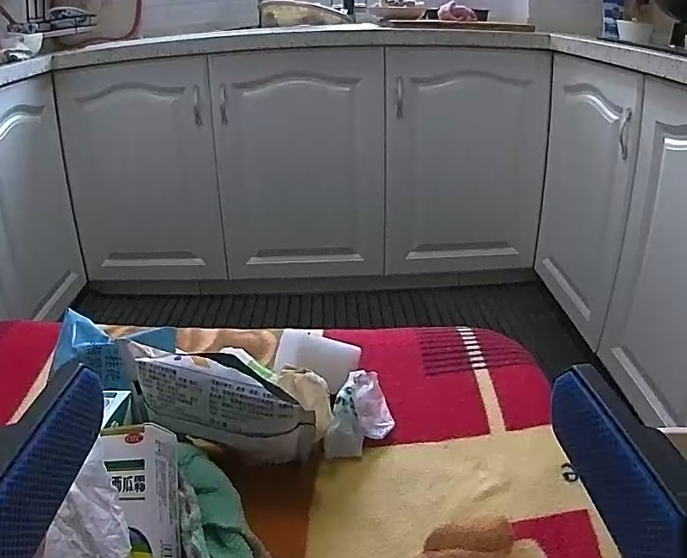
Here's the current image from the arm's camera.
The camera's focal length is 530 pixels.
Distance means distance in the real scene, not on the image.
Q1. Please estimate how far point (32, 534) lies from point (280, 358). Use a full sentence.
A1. The distance from point (32, 534) to point (280, 358) is 31.4 centimeters.

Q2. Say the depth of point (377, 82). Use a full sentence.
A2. The z-distance from the camera to point (377, 82) is 127.4 centimeters.

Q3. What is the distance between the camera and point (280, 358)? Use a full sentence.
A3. From the lens, point (280, 358) is about 38.8 centimeters away.

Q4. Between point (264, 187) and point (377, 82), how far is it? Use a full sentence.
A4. distance from point (377, 82) to point (264, 187) is roughly 40.9 centimeters

